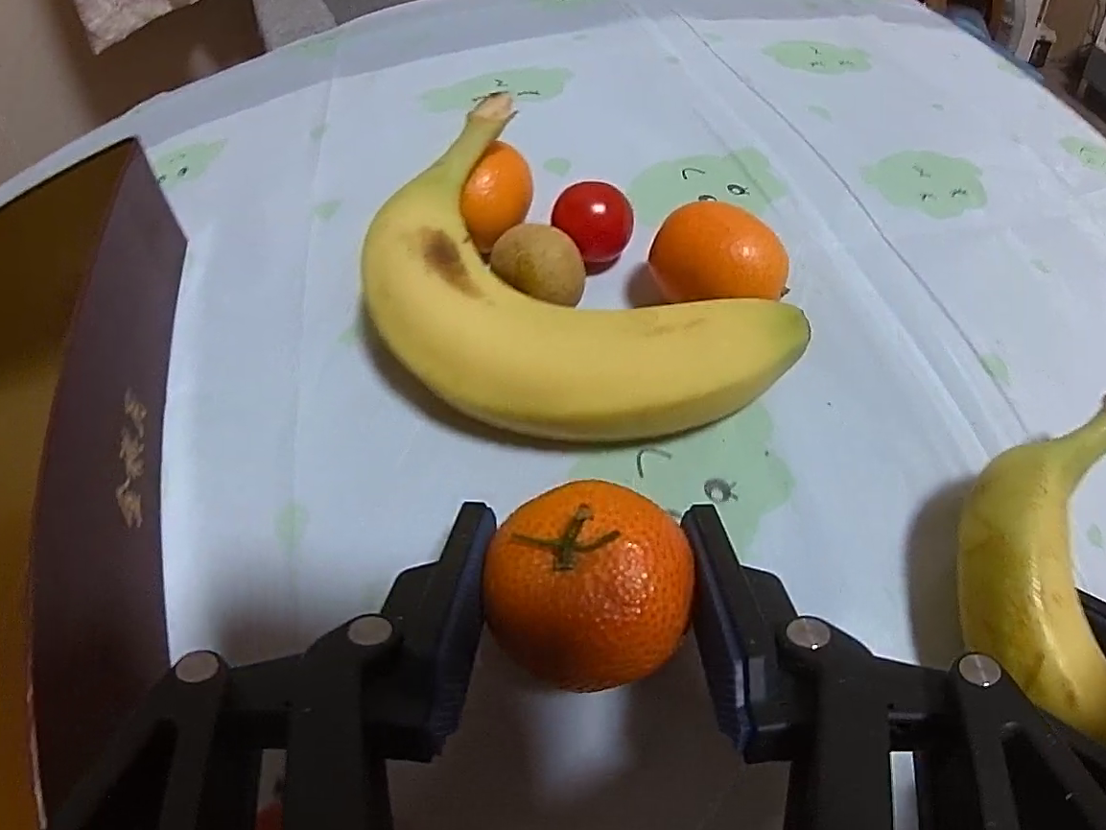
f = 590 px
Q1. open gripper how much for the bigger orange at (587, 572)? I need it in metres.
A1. around 0.037 m

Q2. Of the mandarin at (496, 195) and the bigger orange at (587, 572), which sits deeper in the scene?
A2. the mandarin

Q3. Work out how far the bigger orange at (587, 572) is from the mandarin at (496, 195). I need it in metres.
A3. around 0.118 m

